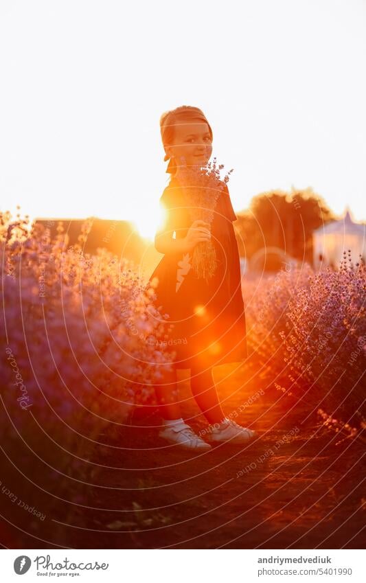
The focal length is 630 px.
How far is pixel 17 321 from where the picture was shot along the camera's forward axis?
310cm

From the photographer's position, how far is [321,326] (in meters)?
4.97

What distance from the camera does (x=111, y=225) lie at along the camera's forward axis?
4.55 m

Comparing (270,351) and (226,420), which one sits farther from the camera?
(270,351)

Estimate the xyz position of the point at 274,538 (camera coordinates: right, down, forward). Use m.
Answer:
(0.48, 1.31, 3.36)

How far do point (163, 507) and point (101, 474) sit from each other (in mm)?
446

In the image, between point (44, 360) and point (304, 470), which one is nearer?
point (44, 360)

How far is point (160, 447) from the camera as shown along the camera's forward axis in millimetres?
4723

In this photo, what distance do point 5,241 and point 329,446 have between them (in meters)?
2.81

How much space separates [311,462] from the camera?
14.6ft

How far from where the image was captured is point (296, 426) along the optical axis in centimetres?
547

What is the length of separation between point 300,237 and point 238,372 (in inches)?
1081

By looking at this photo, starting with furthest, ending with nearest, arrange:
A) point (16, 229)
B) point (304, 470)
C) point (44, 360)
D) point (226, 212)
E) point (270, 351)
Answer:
point (270, 351) > point (226, 212) > point (304, 470) > point (16, 229) > point (44, 360)

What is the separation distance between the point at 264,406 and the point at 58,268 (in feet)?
11.0

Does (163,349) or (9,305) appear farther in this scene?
(163,349)

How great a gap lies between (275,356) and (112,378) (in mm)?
4256

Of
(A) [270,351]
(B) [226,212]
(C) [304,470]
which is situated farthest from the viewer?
(A) [270,351]

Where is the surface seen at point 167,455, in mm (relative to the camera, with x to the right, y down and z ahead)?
(-114, 1184, 4566)

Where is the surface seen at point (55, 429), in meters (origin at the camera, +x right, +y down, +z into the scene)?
(-0.64, 0.69, 3.17)

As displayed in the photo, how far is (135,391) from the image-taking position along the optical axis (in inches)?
176

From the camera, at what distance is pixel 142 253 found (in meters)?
5.58

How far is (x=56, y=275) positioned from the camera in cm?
347

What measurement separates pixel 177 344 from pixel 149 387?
714 mm
